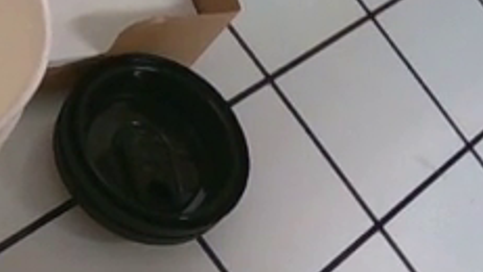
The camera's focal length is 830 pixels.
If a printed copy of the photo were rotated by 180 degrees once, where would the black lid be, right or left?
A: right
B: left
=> A
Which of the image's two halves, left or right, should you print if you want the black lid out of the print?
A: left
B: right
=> B
